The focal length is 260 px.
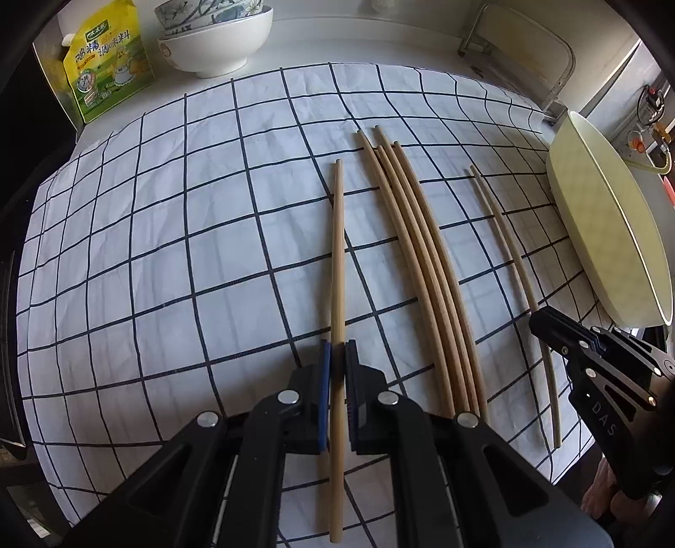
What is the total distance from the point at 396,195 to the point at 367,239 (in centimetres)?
4.2

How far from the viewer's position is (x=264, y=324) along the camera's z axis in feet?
0.429

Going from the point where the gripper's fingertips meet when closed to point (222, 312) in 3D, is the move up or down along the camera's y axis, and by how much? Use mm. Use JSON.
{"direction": "up", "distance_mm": 19}

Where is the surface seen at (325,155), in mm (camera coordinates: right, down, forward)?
(-8, -92, 171)

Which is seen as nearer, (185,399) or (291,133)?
(185,399)

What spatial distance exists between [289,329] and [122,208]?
163 mm

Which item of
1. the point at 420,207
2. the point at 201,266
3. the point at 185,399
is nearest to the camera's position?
the point at 185,399

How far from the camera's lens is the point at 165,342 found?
120mm

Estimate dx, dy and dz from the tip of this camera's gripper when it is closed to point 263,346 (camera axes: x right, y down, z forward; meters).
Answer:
(-0.037, -0.002, -0.004)

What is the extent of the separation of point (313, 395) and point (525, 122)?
41.6 centimetres

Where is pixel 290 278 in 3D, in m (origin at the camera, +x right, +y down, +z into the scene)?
(-0.025, -0.002, 0.140)

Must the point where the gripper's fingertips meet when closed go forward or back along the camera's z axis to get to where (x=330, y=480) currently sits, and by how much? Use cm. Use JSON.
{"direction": "back", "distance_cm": 2.7}

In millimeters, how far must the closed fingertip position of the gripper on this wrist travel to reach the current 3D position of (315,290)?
34

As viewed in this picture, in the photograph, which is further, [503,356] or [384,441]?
[503,356]

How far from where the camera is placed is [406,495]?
0.131 ft

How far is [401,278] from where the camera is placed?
0.484 feet

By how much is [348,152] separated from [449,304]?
0.128m

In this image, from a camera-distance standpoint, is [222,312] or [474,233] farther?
[474,233]

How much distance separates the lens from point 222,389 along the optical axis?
4.61 inches

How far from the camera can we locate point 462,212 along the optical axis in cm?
17.0

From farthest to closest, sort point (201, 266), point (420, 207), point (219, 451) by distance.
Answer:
point (420, 207) → point (201, 266) → point (219, 451)

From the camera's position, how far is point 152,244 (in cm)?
13.7

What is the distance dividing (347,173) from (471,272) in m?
0.108

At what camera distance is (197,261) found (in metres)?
0.137

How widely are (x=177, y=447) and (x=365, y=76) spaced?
0.296 metres

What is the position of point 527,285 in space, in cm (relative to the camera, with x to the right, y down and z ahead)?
(14.1, 0.2, 15.3)

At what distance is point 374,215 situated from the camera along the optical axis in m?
0.159
